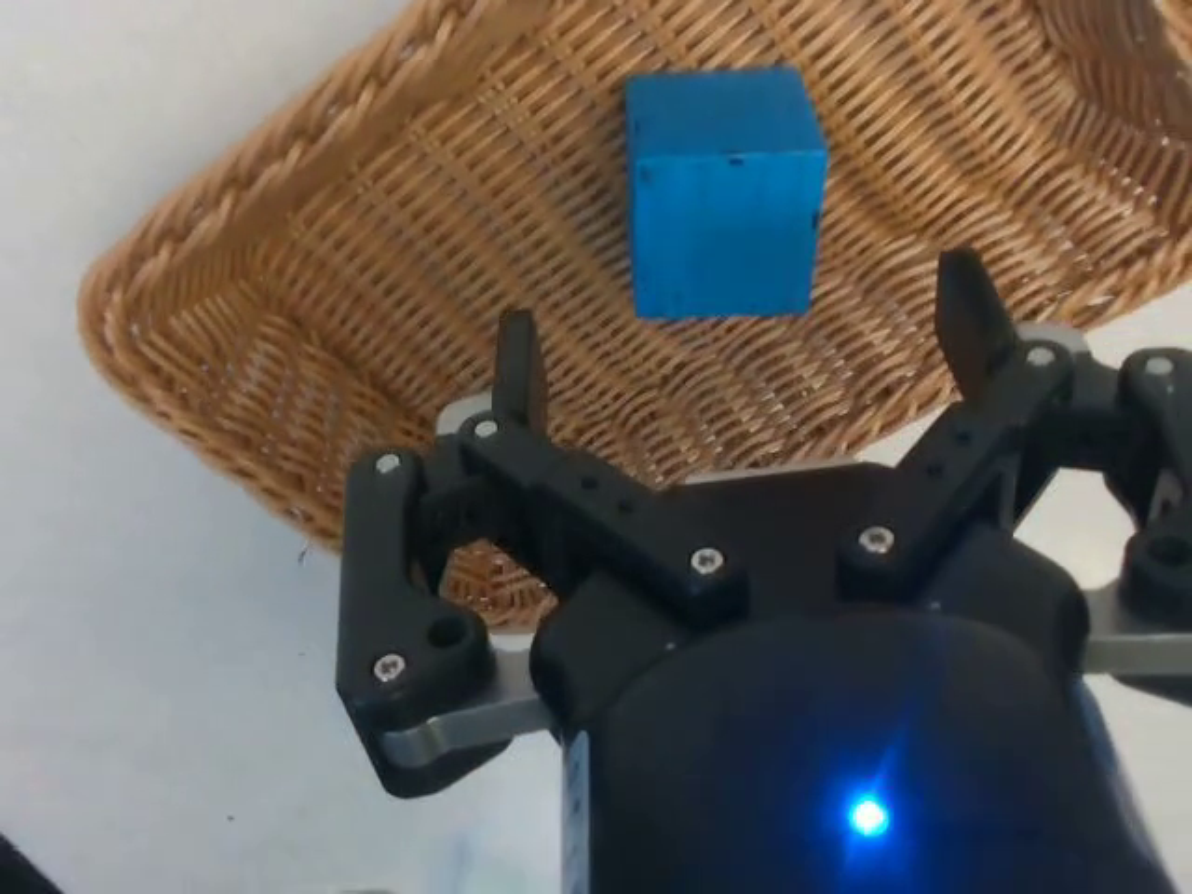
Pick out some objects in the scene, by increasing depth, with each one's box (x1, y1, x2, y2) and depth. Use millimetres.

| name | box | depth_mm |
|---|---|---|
| blue cube | [626, 67, 829, 320] | 294 |
| brown wicker basket | [80, 0, 1192, 546] | 373 |

